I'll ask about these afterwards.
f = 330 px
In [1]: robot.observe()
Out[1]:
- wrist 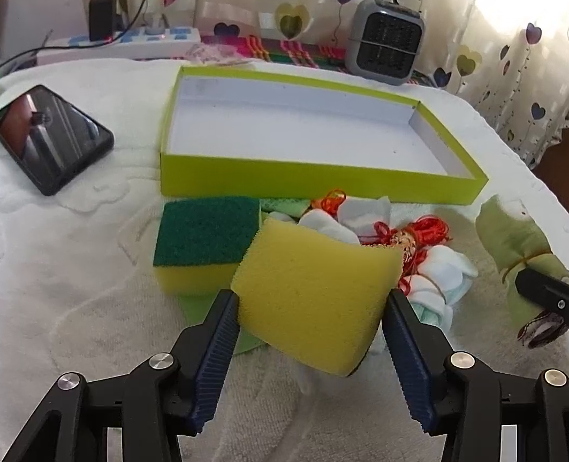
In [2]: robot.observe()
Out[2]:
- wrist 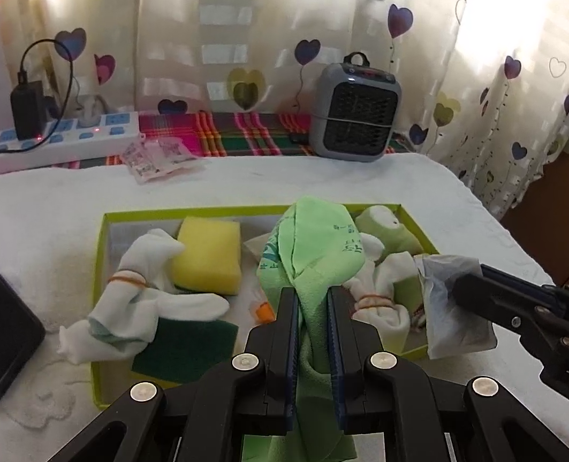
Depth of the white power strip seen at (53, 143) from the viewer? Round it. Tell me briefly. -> 31cm.
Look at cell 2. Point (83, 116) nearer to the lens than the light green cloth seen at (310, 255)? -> nope
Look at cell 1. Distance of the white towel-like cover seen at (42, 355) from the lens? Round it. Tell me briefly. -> Approximately 13cm.
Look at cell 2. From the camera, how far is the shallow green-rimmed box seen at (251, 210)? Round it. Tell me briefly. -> The depth is 27cm.
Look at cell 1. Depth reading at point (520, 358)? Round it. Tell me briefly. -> It's 18cm away.
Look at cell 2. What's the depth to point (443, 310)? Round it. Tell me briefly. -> Roughly 14cm from the viewpoint.
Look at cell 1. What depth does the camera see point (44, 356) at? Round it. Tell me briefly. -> 13cm or so.
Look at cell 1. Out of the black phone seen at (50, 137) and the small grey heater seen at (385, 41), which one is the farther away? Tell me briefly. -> The small grey heater, it's more distant.
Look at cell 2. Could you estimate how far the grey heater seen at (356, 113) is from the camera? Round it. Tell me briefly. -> 40cm from the camera.
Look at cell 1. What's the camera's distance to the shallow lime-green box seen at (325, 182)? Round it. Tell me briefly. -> Depth: 22cm.
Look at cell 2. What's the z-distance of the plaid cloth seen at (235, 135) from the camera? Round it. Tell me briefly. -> That's 45cm.
